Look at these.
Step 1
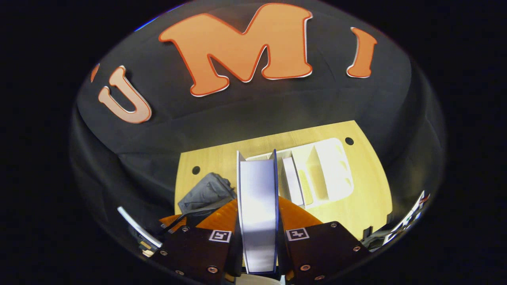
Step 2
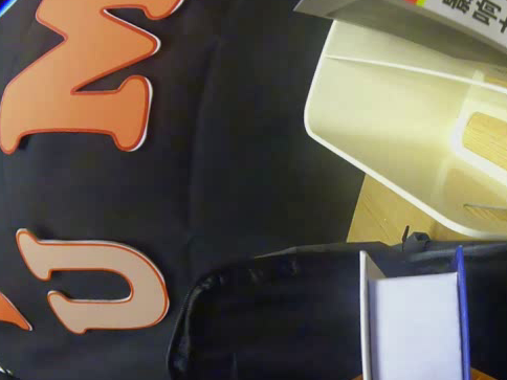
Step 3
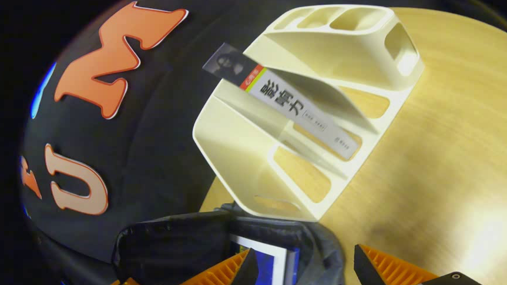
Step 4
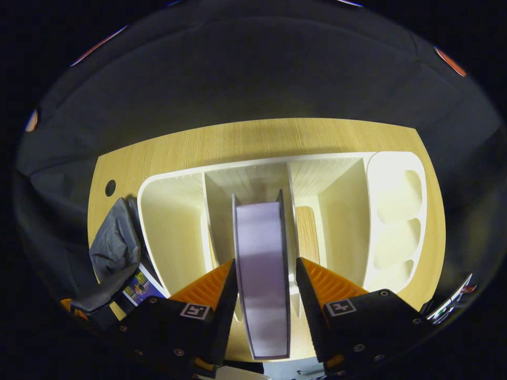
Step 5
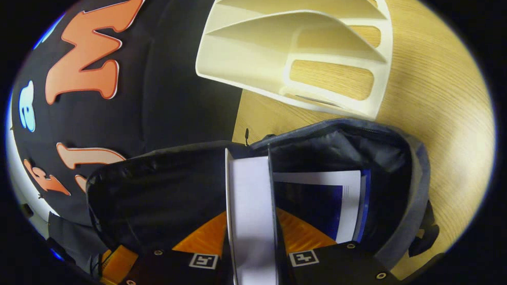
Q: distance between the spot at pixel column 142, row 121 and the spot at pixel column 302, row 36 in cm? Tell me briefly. Somewhere around 46.1 cm.
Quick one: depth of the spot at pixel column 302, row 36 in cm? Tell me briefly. Approximately 22.1 cm.
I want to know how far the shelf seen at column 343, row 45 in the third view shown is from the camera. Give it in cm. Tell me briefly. Close to 20.0 cm.
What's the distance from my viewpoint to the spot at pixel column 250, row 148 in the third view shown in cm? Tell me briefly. I'd estimate 39.5 cm.
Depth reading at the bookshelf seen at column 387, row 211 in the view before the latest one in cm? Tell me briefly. Around 14.2 cm.
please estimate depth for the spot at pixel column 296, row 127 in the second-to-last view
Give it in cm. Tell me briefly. About 36.7 cm.
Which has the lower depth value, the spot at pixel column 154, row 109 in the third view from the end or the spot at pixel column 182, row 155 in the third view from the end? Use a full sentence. The spot at pixel column 154, row 109 in the third view from the end is closer to the camera.
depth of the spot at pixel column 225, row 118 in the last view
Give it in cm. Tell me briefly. About 54.3 cm.
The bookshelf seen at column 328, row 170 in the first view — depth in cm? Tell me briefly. I'd say 35.8 cm.
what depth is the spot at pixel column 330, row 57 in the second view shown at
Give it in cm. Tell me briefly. Approximately 30.4 cm.
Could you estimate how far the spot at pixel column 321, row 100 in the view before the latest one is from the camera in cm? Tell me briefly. Maybe 28.3 cm.
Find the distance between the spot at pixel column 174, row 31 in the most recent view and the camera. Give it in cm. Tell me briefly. Close to 29.9 cm.
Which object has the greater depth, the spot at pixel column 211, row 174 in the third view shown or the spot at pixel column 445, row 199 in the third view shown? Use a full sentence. The more distant is the spot at pixel column 211, row 174 in the third view shown.
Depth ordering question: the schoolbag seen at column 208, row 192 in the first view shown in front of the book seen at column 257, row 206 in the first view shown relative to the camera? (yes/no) no
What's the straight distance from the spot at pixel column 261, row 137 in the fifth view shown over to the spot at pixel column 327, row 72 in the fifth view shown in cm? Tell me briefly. That's roughly 24.9 cm.
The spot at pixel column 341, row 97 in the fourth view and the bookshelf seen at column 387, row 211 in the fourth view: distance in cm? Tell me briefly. It's about 27.4 cm.
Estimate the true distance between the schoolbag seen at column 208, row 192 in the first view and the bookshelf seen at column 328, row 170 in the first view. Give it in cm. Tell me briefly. It comes to 48.3 cm.
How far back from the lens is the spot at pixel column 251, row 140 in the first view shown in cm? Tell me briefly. About 67.5 cm.
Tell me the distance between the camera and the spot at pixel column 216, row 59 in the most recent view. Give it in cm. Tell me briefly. Around 24.3 cm.
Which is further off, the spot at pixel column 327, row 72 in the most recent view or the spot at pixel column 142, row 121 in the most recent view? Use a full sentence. That would be the spot at pixel column 142, row 121 in the most recent view.
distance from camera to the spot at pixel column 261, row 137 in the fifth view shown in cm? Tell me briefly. I'd estimate 41.9 cm.
